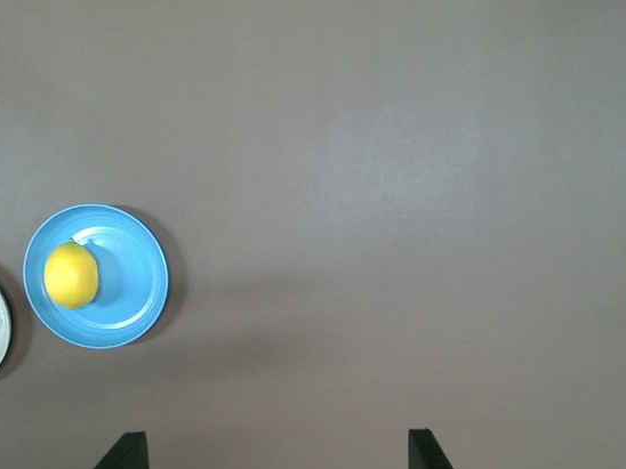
Prompt: To describe the blue plate @ 129,301 compared to the lemon in real life, which word is inaccurate, smaller or bigger?
Response: smaller

Prompt: If only the left half of the picture were kept, would the lemon be cropped out?
Response: no

Prompt: Comparing the blue plate @ 129,301 with the lemon, is it an error to call the blue plate @ 129,301 the larger one?
Response: no

